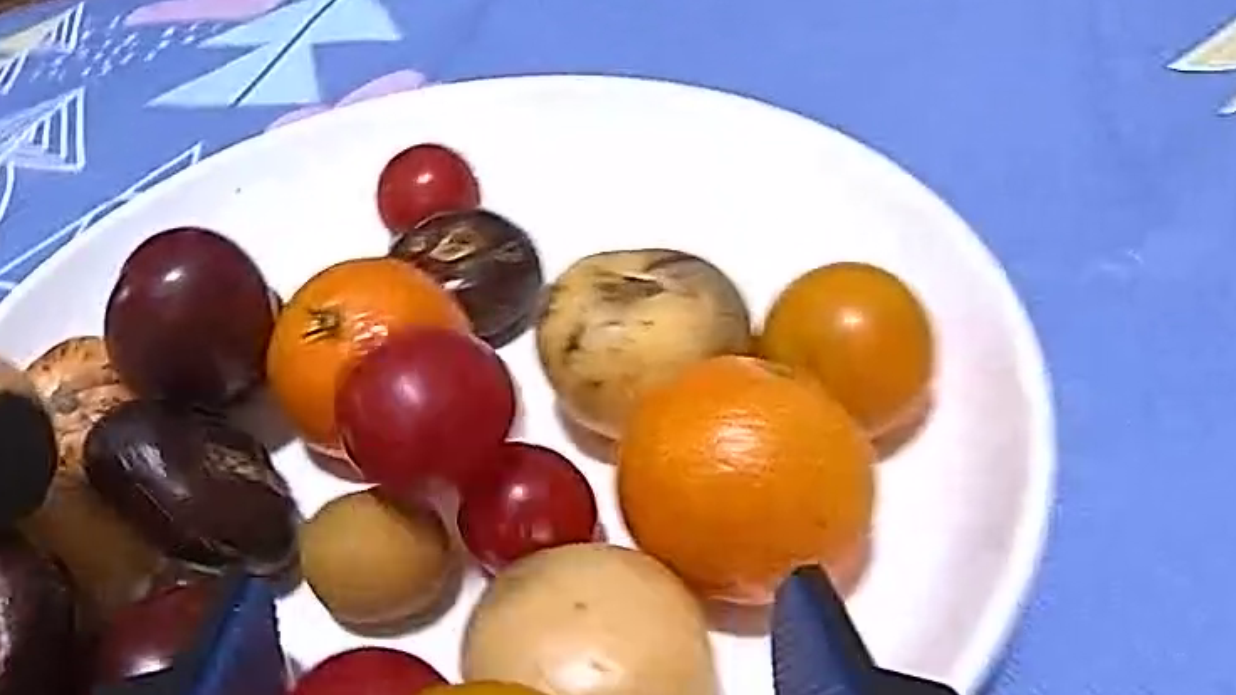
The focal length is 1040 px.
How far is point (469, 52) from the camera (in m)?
0.396
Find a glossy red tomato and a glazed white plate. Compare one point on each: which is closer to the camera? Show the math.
Glossy red tomato: pixel (424, 412), depth ≈ 18.1 cm
Glazed white plate: pixel (986, 324), depth ≈ 20.3 cm
Compare the depths: 18.1 < 20.3
Closer: glossy red tomato
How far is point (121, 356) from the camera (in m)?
0.215
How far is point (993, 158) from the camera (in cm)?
29.9
